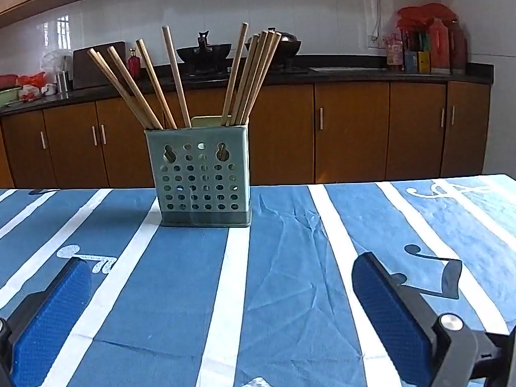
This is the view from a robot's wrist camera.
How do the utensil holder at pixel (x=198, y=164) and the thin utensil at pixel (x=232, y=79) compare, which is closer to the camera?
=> thin utensil
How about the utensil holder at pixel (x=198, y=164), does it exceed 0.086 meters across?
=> yes
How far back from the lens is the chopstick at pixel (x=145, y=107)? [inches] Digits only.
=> 14.7
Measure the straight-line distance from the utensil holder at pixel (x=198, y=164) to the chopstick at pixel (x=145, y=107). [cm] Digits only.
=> 10.1
